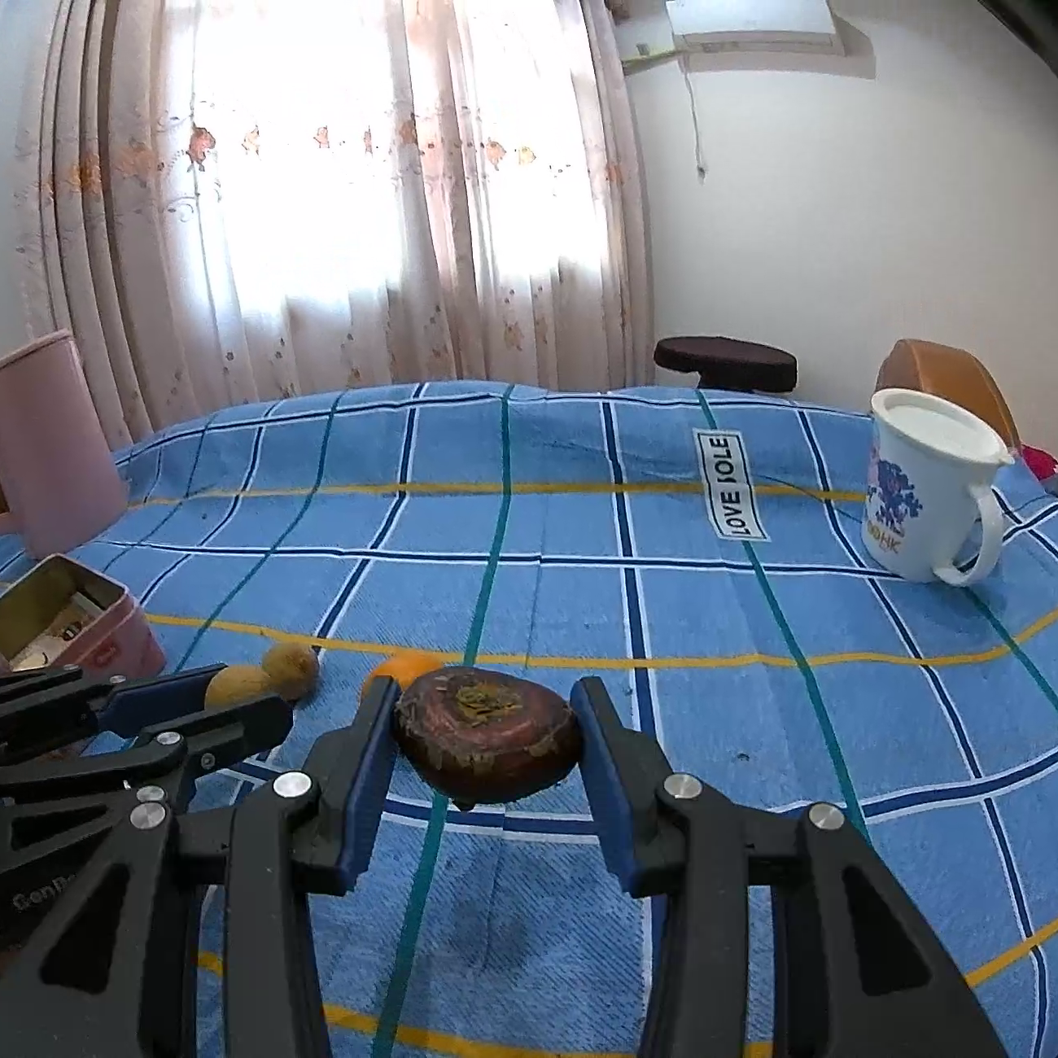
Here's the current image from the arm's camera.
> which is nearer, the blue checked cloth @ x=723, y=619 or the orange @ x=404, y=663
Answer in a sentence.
The orange is nearer the lens.
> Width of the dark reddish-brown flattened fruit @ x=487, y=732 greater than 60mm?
no
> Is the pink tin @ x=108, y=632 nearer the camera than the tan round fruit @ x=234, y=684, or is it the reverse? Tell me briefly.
the tan round fruit
